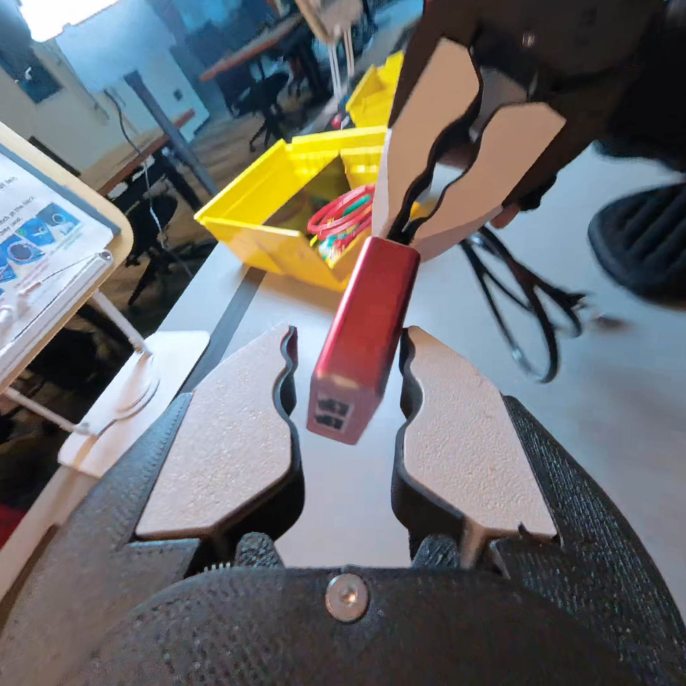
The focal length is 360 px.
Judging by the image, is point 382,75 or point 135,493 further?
point 382,75

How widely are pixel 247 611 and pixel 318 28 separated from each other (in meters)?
1.159

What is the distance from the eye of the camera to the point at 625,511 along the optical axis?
20.7 cm

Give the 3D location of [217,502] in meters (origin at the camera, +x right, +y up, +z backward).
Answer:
(-0.023, -0.030, -0.066)

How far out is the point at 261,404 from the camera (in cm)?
9.0

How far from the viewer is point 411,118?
6.43 inches

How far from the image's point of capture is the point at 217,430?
8.2 cm

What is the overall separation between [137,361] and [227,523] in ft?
1.892

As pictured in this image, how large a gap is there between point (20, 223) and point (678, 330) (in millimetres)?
622

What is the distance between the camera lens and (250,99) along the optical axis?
3.240 m

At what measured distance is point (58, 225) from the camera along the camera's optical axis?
0.416m

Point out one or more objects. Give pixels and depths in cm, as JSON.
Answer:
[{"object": "red switch", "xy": [366, 312], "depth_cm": 12.3}, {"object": "black chair", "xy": [682, 243], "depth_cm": 28.3}, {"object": "white table", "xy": [613, 435], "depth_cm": 23.5}, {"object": "wooden stand", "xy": [117, 227], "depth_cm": 45.7}]

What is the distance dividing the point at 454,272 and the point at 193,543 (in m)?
0.389

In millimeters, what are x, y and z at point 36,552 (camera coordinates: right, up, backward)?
(-346, -238, -400)

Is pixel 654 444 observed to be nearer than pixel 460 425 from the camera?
No

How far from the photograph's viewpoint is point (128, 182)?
1.976m

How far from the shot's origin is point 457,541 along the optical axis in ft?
0.207
